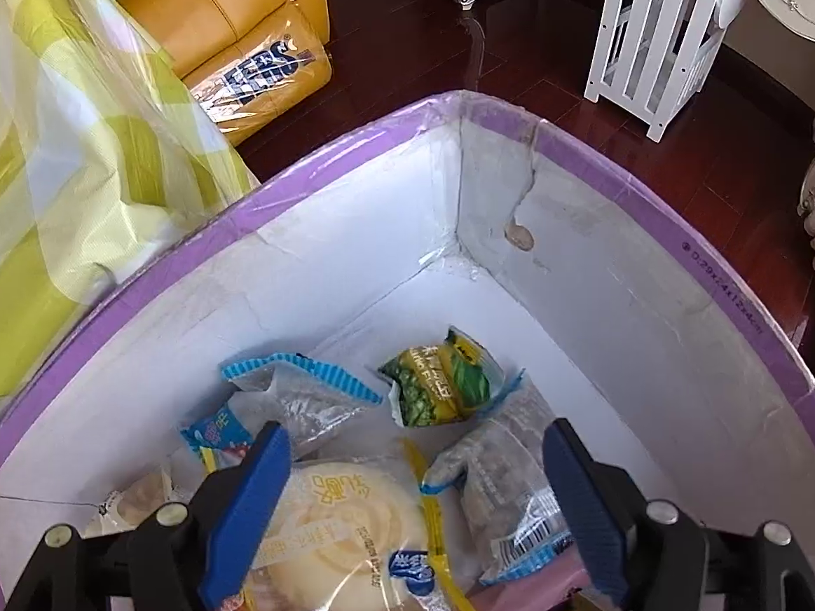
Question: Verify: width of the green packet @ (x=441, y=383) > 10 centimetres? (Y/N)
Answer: N.

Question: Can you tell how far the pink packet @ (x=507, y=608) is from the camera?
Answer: About 6.1 inches from the camera.

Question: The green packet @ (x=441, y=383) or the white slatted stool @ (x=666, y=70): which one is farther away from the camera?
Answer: The white slatted stool is the farther one.

